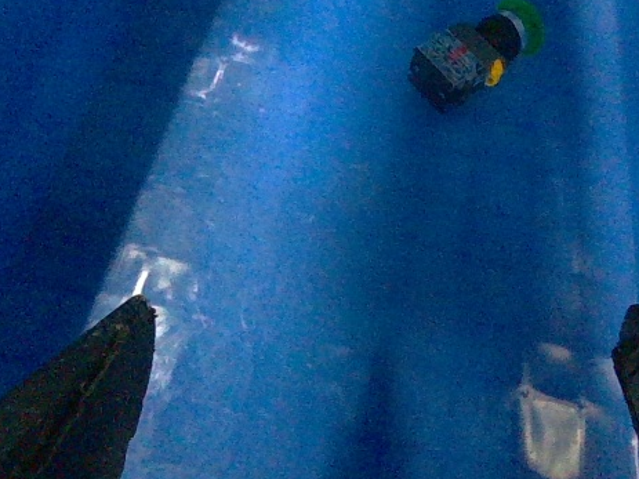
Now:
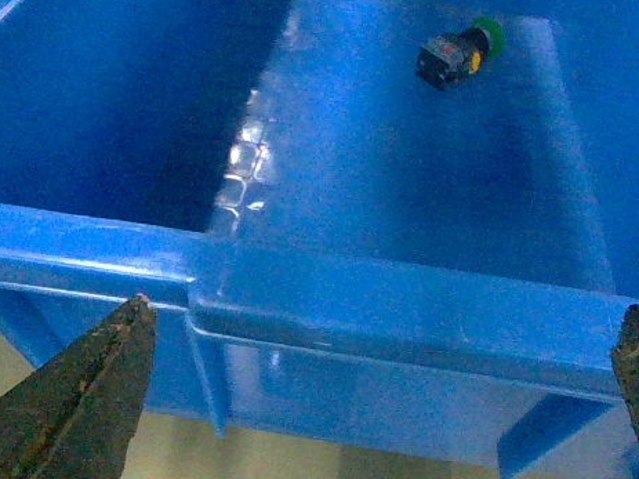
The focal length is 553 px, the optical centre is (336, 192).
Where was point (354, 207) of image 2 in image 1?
[295, 303]
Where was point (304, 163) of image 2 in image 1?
[234, 225]
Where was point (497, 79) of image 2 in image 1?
[528, 82]
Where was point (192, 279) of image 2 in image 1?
out of view
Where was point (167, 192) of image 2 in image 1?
[37, 272]
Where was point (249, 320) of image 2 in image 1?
out of view
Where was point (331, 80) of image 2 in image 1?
[292, 78]
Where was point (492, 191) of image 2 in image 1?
[492, 280]
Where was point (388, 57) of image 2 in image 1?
[378, 38]
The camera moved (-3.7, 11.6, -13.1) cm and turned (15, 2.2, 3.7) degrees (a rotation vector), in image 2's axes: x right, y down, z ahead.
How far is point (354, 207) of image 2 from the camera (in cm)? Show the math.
In image 1: (295, 303)
Lens distortion: small
Without the rotation = (295, 303) rotated by (-15, -2.2, -3.7) degrees = (282, 470)
Disparity in y = 470 - 207 = 263 px
Pixels from centre = 470 - 192 = 278 px
Depth = (focal length × move down - pixels from centre × move ahead) / disparity = (553 × 11.6 - 278 × (-13.1)) / 263 = (6414.8 - (-3641.8)) / 263 = 10056.6 / 263 = 38.2 cm
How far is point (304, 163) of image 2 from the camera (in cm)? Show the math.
In image 1: (234, 225)
Lens distortion: small
Without the rotation = (234, 225) rotated by (-15, -2.2, -3.7) degrees = (213, 385)
Disparity in y = 385 - 163 = 222 px
Pixels from centre = 385 - 192 = 193 px
Depth = (focal length × move down - pixels from centre × move ahead) / disparity = (553 × 11.6 - 193 × (-13.1)) / 222 = (6414.8 - (-2528.3)) / 222 = 8943.1 / 222 = 40.3 cm
